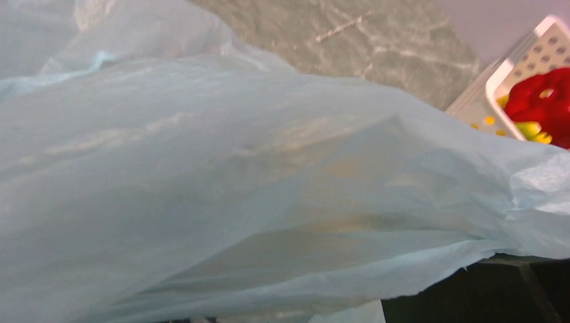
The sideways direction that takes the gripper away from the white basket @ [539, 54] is left.
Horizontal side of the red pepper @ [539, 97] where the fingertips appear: left
